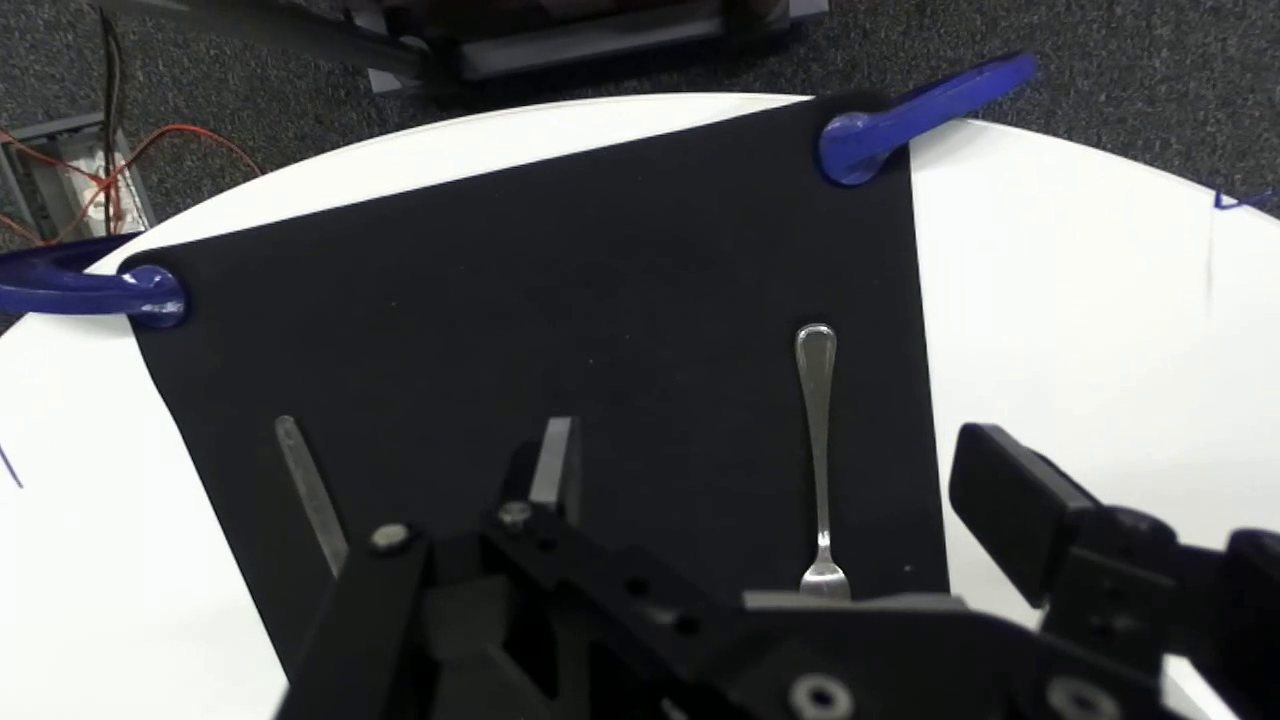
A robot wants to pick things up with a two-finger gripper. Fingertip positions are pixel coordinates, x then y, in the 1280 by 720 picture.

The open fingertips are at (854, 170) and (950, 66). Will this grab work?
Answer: No

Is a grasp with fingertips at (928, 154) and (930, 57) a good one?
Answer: Yes

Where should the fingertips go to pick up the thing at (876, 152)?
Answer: [[886, 65], [937, 156]]

